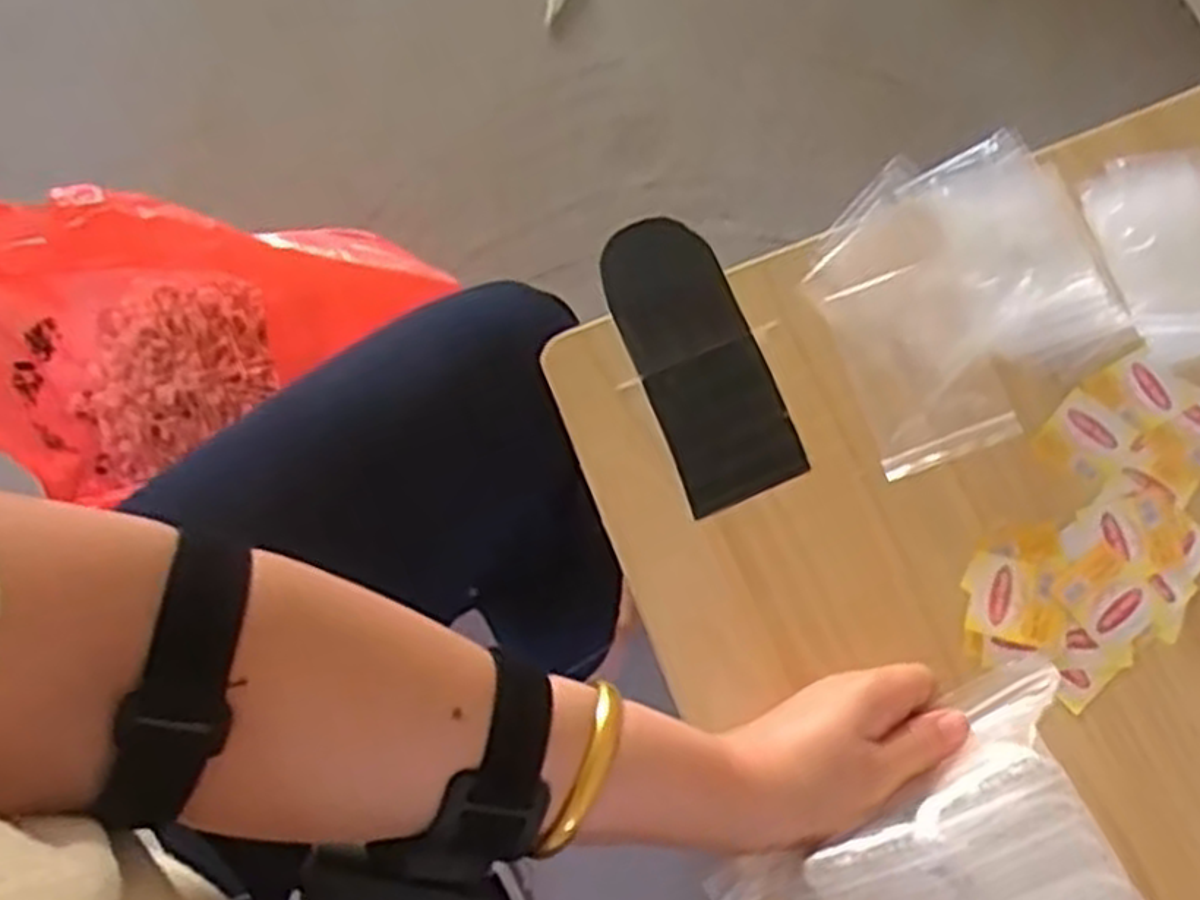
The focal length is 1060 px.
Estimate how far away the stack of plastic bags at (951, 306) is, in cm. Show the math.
Opposite edges: (891, 165), (1015, 436)
Actual size: about 15.3 cm
Size in pixels = sqrt((1015 - 891)^2 + (436 - 165)^2) = 298 px
Depth = focal length * actual size / size in pixels = 1060 * 15.3 / 298 = 54.4 cm
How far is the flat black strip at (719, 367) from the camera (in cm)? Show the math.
Opposite edges: (639, 220), (753, 497)
Actual size: about 15.6 cm
Size in pixels = sqrt((753 - 639)^2 + (497 - 220)^2) = 300 px
Depth = focal length * actual size / size in pixels = 1060 * 15.6 / 300 = 55.1 cm
